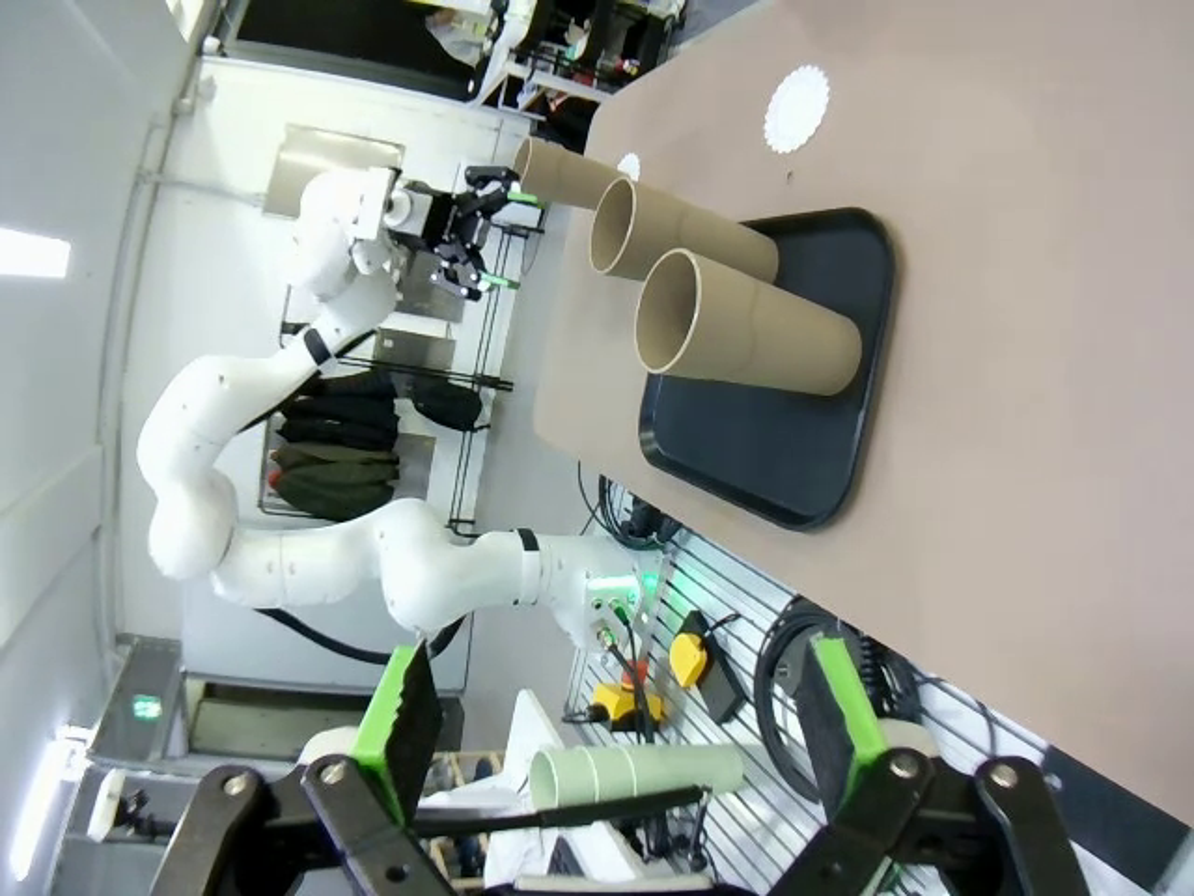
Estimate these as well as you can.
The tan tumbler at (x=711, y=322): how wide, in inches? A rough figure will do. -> 3in
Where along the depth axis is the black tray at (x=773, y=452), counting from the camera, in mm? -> 573mm
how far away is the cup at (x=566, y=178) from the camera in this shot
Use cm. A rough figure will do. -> 86cm
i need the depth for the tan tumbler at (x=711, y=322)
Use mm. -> 414mm
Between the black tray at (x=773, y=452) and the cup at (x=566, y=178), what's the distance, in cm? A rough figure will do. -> 51cm
